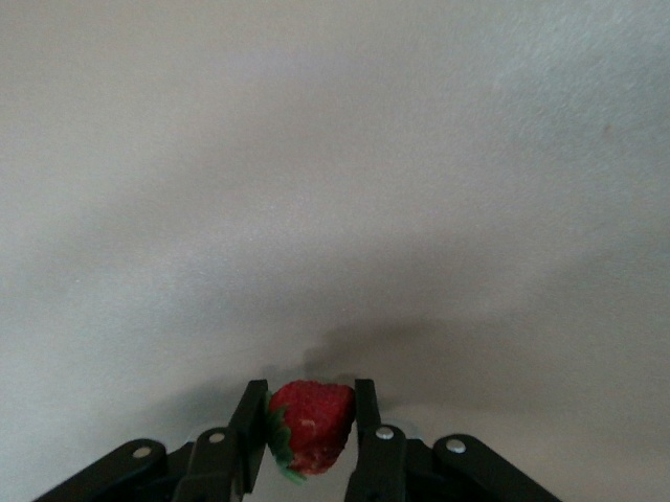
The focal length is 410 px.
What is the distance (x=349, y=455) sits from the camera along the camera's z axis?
0.586 ft

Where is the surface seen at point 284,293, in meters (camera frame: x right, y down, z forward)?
(-0.023, 0.018, 0.177)

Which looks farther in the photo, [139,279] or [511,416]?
[139,279]

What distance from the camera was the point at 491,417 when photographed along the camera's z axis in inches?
6.41

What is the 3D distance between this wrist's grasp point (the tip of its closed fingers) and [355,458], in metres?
0.04

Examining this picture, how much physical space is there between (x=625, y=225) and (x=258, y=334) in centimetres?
15.0

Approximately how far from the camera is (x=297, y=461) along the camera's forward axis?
0.449 feet

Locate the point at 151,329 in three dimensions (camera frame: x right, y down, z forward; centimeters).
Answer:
(-9.2, 3.8, 20.0)

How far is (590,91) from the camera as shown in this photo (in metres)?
0.13

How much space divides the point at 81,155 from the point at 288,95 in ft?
0.36

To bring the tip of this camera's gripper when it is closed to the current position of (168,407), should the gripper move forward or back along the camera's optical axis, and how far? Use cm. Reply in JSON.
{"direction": "forward", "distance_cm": 4.2}

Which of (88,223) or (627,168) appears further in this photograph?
(88,223)

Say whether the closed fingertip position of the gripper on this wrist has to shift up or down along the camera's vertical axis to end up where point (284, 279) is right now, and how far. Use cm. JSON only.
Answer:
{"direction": "up", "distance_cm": 4.8}

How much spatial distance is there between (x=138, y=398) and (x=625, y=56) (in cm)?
25.5

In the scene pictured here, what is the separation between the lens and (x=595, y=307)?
0.15 metres

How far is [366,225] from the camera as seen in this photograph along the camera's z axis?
0.533 feet

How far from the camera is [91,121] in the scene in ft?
0.62

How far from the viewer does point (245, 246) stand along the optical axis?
178 millimetres

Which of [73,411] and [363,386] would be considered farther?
[73,411]

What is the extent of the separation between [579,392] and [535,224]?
6.7cm

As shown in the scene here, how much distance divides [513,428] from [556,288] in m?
0.06

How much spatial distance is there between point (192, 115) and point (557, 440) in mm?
201

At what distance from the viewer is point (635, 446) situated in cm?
15.0

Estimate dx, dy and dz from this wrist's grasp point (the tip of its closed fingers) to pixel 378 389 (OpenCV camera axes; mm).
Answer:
(28, -1, 10)

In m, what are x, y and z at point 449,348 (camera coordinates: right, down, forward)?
(0.045, 0.039, 0.163)

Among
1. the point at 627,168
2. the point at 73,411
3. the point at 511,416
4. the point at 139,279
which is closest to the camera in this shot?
the point at 627,168

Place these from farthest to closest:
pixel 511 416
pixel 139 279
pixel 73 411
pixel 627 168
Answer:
pixel 73 411 → pixel 139 279 → pixel 511 416 → pixel 627 168
